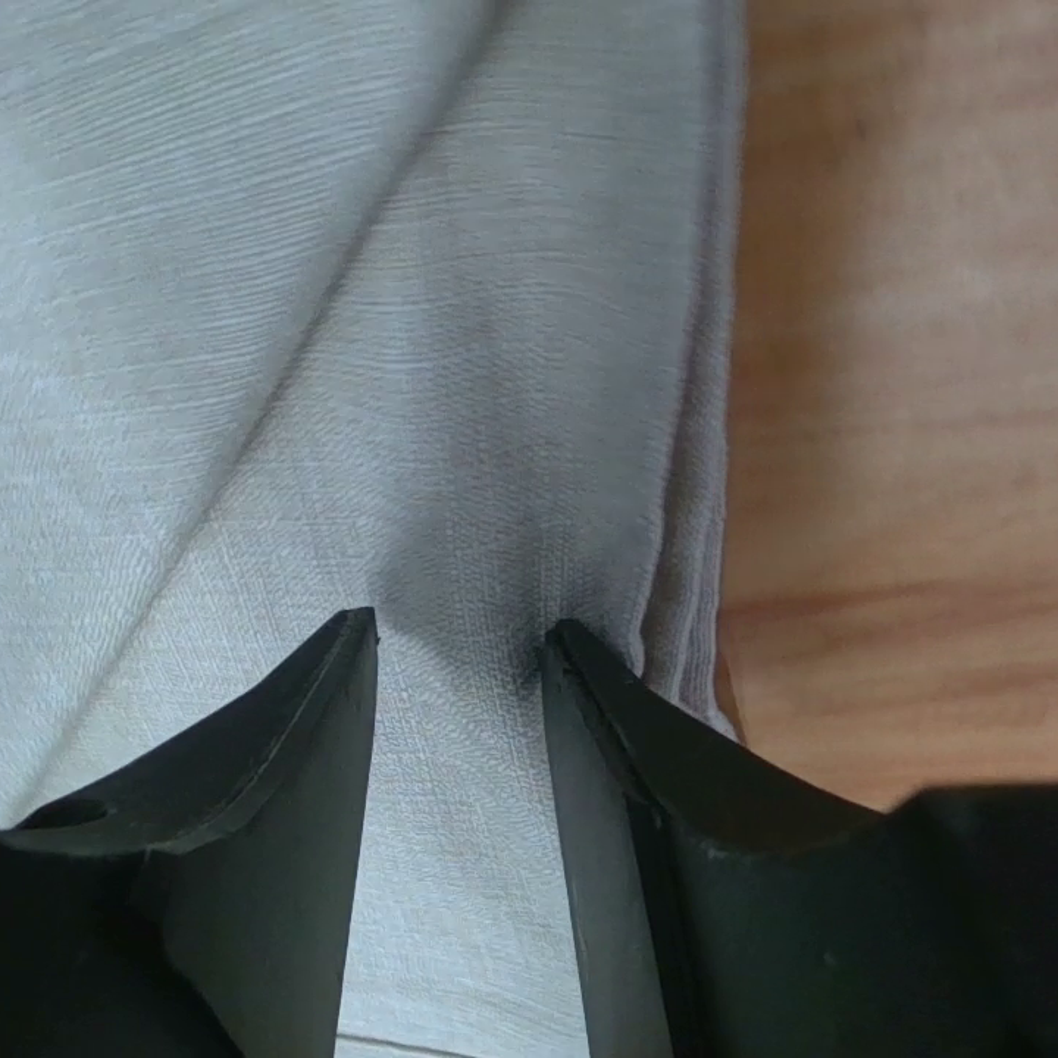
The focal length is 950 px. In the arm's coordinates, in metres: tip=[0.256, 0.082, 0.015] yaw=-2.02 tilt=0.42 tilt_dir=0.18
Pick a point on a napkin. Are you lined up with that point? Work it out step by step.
Napkin: pixel (93, 376)
Going straight down, the gripper lands at: (471, 618)
Offset right in the image: about -0.061 m
Offset up in the image: about 0.036 m
Image right, in the arm's axes = (cos(yaw), sin(yaw)) = (cos(-2.02), sin(-2.02)) = (-0.434, -0.901)
Image up, in the arm's axes = (-sin(yaw), cos(yaw)) = (0.901, -0.434)
Move = offset right * image right + offset up * image up = -0.061 * (-0.434, -0.901) + 0.036 * (0.901, -0.434) = (0.059, 0.039) m
Goal = tip + move = (0.256, 0.082) + (0.059, 0.039) = (0.315, 0.121) m
Distance to move = sqrt(0.059^2 + 0.039^2) = 0.071 m
Lined up (within 0.02 m)? 0.071 >= 0.02, so no
